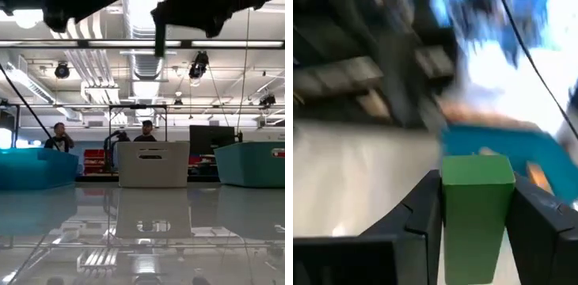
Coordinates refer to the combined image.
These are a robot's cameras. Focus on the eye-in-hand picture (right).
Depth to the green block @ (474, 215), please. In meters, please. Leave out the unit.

0.097

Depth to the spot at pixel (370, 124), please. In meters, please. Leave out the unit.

0.568

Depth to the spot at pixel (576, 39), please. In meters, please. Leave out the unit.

3.517

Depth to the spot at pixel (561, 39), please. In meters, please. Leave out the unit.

3.567

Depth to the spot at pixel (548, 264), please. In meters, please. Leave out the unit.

0.068

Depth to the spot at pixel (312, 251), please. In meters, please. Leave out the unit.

0.036

